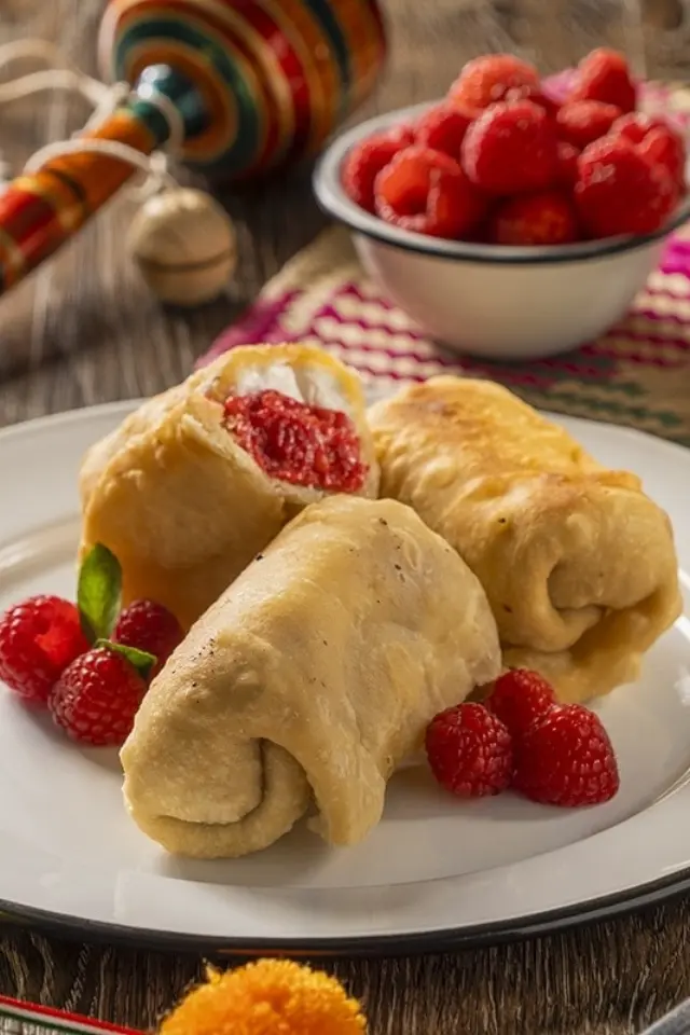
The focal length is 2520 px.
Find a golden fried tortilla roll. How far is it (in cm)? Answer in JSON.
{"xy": [308, 684], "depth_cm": 48.1}
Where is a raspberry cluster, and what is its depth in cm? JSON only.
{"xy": [526, 157], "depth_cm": 65.7}
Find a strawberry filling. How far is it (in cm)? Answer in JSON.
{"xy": [297, 441], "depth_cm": 54.6}
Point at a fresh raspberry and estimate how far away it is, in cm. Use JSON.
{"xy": [427, 194], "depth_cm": 67.7}
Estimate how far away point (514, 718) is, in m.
0.511
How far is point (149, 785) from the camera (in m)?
0.480
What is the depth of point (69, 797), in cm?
50.4
